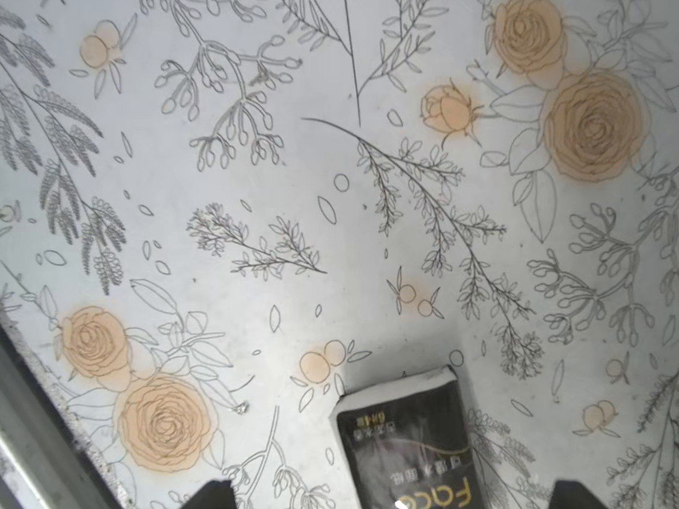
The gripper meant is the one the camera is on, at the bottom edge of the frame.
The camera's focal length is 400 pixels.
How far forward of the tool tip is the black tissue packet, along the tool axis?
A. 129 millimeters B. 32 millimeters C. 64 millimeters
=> B
